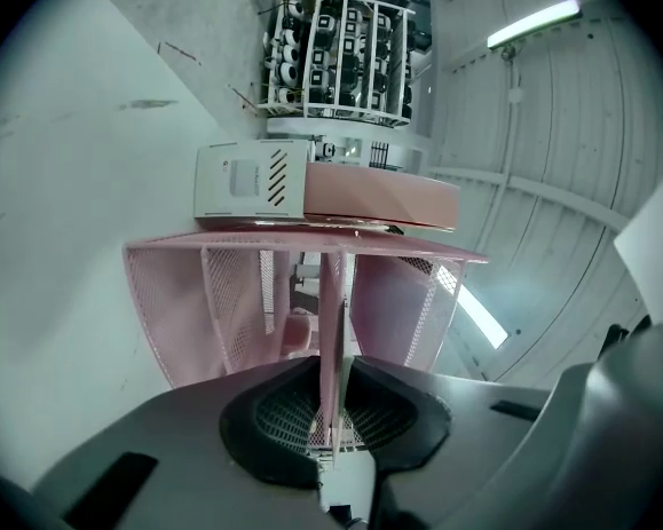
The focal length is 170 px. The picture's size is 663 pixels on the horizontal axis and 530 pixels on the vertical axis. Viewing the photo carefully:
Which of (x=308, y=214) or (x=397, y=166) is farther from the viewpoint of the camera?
(x=397, y=166)

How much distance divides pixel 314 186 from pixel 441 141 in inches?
137.70

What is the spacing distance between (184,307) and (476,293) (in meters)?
2.566

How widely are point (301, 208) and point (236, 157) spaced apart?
89 millimetres

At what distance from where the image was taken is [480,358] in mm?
1531

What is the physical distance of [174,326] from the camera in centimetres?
13.0

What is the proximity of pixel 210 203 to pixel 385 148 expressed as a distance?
4.800 metres

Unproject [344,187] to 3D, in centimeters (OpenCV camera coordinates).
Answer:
(1.3, -8.3, 17.6)

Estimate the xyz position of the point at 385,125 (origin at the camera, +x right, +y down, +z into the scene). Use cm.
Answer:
(83.2, -217.2, 221.2)

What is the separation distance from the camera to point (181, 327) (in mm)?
140

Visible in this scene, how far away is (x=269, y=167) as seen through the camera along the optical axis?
155 millimetres

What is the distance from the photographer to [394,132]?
2290 millimetres

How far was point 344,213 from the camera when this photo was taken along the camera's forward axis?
184mm

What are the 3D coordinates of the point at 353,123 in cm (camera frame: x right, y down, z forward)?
(33.1, -215.9, 220.3)

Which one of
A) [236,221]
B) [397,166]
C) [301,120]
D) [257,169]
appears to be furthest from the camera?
[397,166]

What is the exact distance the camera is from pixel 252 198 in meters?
0.160

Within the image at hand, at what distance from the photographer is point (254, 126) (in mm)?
1777

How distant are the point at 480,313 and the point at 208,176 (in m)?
2.015

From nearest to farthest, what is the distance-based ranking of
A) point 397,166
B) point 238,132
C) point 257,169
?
1. point 257,169
2. point 238,132
3. point 397,166

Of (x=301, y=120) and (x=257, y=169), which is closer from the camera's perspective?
(x=257, y=169)

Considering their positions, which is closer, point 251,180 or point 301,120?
point 251,180

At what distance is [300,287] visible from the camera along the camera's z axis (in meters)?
3.722

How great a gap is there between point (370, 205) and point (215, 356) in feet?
0.945
